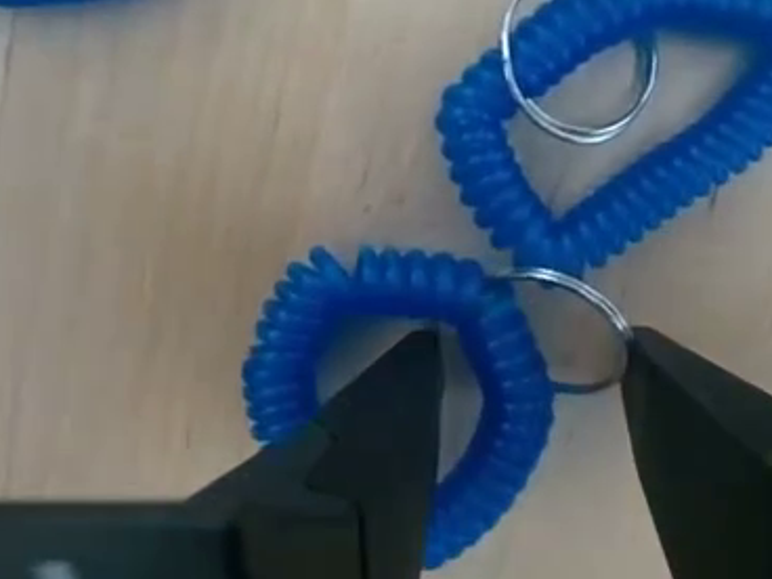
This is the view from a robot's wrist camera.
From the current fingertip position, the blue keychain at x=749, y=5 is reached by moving 1.1 inches right, 2.2 inches up and 0.1 inches back.
